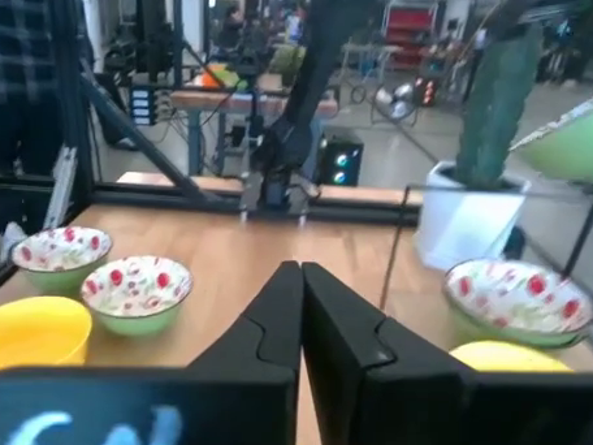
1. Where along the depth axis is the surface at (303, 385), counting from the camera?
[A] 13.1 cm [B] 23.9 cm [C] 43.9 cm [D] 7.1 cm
C
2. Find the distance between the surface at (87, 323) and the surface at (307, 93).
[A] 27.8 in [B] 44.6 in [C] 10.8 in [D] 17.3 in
D
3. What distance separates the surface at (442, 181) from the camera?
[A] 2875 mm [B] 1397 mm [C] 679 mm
C
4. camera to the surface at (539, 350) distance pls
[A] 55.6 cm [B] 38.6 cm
B
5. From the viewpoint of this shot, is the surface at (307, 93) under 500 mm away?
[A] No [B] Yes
A
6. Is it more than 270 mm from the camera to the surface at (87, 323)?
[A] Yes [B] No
A
